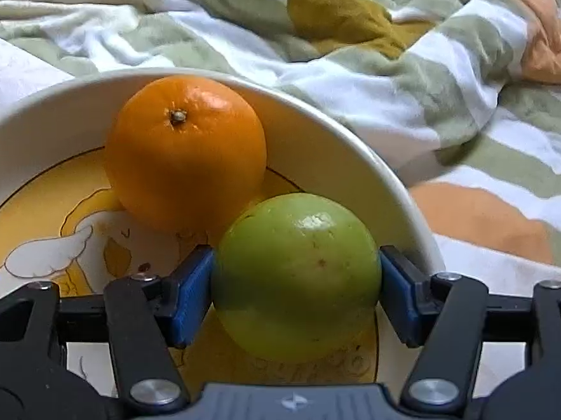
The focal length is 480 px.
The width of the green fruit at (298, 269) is 4.4 centimeters.
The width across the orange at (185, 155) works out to 5.7 centimeters.
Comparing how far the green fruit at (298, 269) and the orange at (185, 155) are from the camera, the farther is the orange.
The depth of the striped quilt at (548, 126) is 54.3 centimeters.
